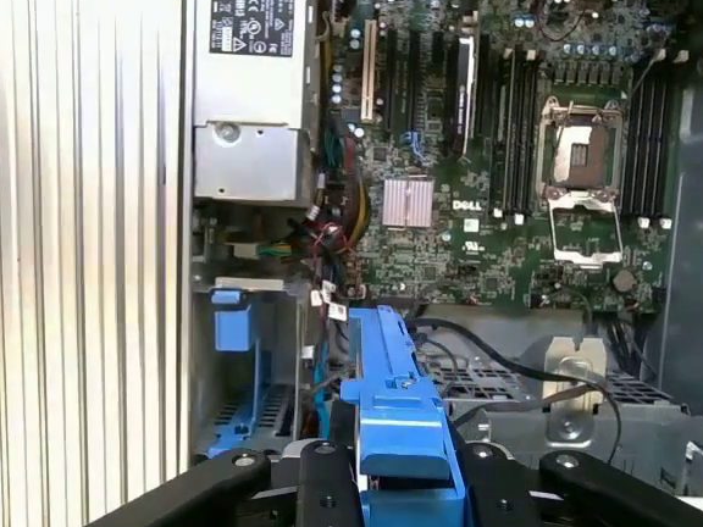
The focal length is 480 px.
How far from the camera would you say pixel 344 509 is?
0.264 feet

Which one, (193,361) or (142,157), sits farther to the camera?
(142,157)

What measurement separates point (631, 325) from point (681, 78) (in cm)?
23.5

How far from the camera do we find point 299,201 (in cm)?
33.3

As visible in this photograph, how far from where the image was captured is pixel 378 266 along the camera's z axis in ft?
1.47

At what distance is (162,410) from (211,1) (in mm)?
379

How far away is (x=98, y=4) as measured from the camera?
445 millimetres

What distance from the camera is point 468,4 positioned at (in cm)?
36.9

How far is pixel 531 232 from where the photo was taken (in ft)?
1.46

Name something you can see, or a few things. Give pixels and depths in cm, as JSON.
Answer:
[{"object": "motherboard", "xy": [496, 193], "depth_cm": 43.7}]

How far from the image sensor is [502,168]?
43.5 centimetres

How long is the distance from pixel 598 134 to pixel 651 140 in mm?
49

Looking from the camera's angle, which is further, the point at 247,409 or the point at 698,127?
the point at 698,127

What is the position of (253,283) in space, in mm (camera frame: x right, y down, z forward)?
(-64, 13, 311)

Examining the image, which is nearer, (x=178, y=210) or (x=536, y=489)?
(x=536, y=489)

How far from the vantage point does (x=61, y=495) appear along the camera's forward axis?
1.590 feet

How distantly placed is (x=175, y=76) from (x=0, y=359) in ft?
1.25

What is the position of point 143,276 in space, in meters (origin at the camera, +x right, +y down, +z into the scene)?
(-0.206, 0.013, 0.472)
